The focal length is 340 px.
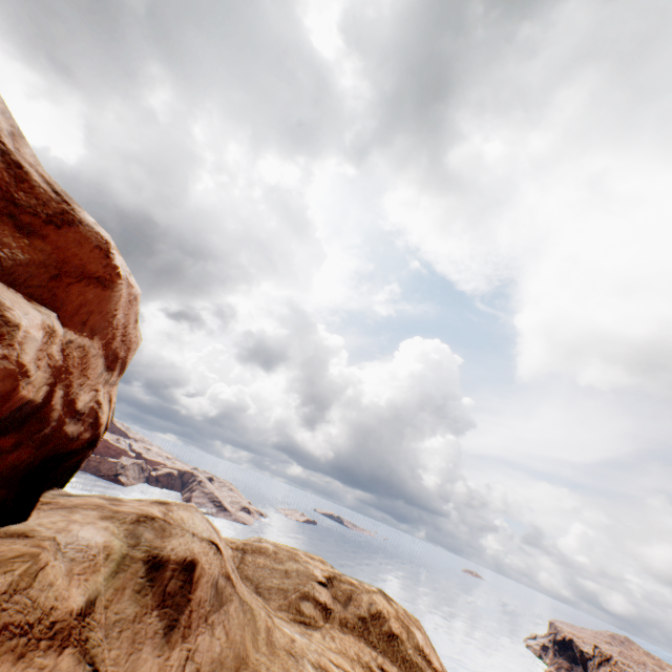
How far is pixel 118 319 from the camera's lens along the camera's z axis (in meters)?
4.97

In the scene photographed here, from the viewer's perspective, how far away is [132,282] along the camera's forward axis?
5.40 m

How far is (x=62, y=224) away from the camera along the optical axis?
4.12 metres

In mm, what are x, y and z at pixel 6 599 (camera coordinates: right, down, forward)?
(-2480, 1981, 2531)

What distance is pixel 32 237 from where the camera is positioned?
3688mm

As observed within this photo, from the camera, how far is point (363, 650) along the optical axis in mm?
5785

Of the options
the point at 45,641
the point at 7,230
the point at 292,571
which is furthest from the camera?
the point at 292,571

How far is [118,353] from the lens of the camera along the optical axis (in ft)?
17.0

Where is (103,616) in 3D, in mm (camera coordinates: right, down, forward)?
(-2336, 2821, 3375)

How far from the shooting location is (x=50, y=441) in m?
3.72

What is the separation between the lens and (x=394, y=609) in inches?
283

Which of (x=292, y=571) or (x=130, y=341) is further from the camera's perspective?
(x=292, y=571)

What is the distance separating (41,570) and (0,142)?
4.35 metres

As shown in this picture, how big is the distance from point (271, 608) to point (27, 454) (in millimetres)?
4914

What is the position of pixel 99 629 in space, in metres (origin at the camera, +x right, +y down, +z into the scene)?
(-2.28, 2.83, 3.24)

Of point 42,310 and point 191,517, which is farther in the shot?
point 191,517

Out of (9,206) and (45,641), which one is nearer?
(45,641)

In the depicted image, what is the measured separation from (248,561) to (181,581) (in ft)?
12.8

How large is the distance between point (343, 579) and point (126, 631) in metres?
5.48

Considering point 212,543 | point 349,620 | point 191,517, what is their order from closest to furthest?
1. point 212,543
2. point 191,517
3. point 349,620

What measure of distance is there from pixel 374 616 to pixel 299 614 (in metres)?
1.57

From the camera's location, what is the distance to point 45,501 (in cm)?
432

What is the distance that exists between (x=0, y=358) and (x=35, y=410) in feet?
2.93
